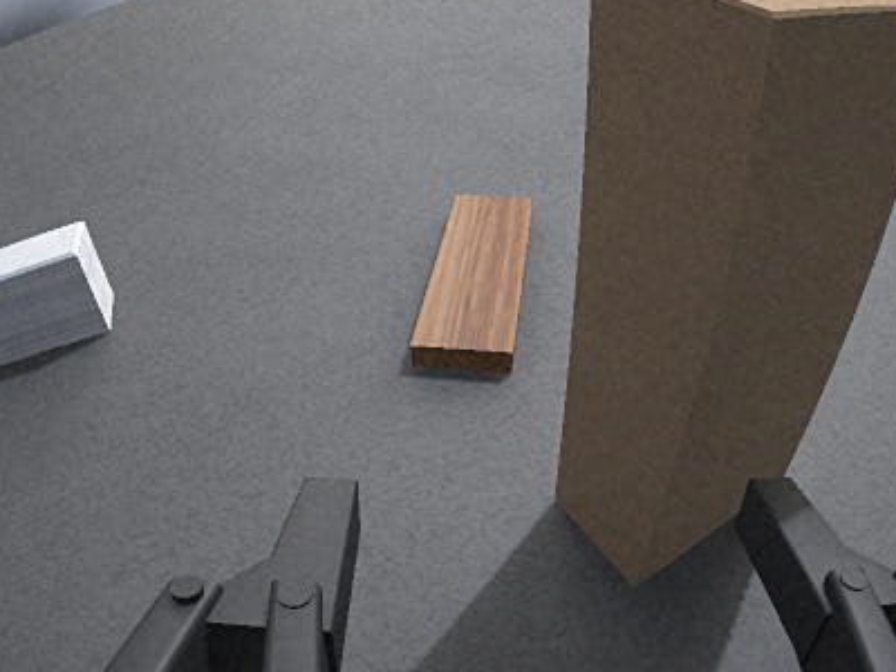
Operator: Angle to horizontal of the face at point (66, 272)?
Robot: 89 deg
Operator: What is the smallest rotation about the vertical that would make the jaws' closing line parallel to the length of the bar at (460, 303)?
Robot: 81 deg
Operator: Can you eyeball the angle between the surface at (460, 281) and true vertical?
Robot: 90 deg
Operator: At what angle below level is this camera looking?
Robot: 41 deg
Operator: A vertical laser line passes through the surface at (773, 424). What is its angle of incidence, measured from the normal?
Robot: 90 deg
